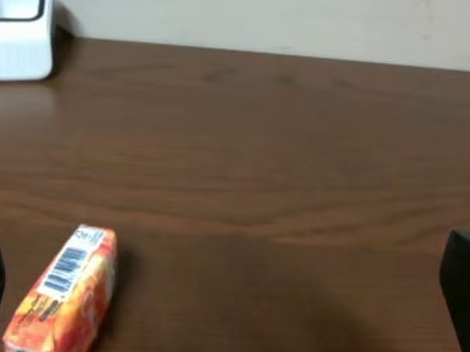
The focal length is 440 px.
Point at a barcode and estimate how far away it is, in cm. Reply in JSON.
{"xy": [63, 274], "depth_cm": 21.3}
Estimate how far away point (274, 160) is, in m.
0.393
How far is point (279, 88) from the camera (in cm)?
51.2
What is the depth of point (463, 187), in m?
0.379
